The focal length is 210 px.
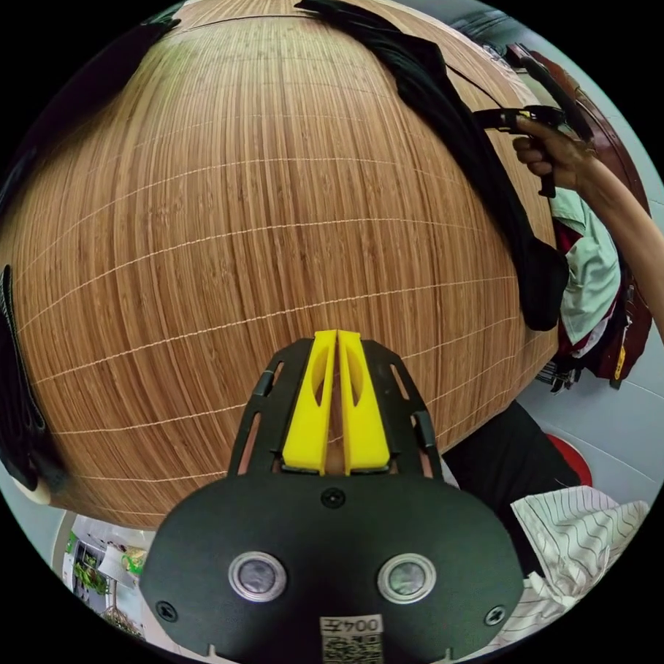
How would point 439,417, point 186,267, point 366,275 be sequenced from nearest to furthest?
point 186,267, point 366,275, point 439,417

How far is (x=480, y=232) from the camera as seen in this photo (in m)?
0.247

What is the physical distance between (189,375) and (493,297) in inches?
16.82

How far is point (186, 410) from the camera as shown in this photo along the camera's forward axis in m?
0.163

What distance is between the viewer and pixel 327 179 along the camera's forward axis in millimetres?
168

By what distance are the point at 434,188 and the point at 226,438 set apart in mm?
382

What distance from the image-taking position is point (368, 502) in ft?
0.142

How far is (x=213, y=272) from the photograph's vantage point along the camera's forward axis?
0.154m

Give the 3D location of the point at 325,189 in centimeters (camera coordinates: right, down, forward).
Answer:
(-0.7, -13.5, 17.0)

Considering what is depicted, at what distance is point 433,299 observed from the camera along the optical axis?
23.1 cm

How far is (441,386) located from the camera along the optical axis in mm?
262

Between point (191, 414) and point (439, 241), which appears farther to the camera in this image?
point (439, 241)

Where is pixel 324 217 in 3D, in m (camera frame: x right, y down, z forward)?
(-0.007, -0.106, 0.175)

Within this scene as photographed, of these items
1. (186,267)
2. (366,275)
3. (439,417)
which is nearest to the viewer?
(186,267)

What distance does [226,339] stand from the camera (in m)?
0.167

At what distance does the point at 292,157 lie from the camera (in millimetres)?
153

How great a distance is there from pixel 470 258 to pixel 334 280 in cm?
21.2

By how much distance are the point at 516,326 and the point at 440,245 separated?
0.928ft

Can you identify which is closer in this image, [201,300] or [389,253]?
[201,300]

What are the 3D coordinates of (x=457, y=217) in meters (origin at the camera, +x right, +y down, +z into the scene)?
(0.172, -0.158, 0.227)

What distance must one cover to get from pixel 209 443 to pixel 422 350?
0.868ft

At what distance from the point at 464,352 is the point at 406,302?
139 mm
